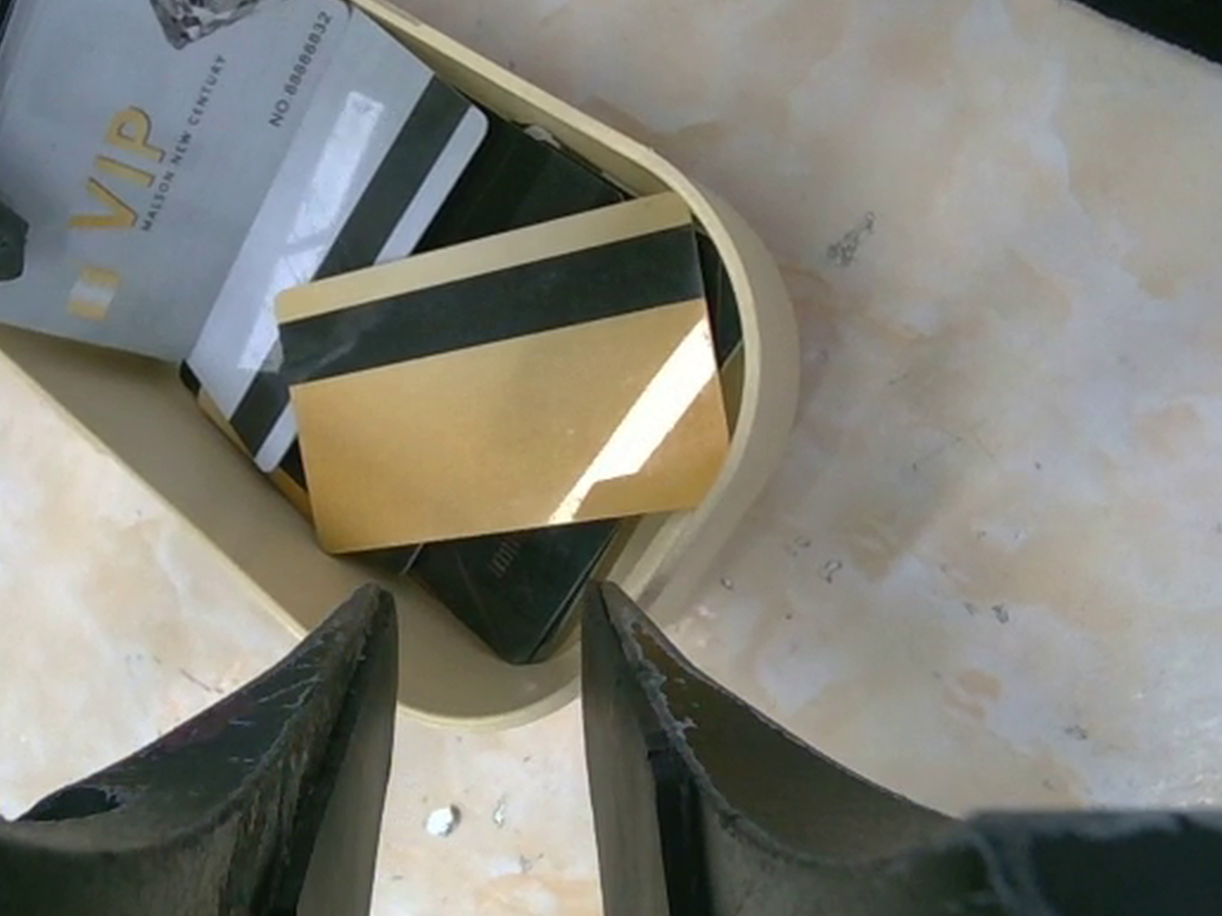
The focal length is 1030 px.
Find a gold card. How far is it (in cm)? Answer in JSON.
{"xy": [504, 359], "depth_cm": 18.8}
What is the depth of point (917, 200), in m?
0.173
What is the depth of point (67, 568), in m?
0.272
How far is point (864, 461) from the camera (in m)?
0.179
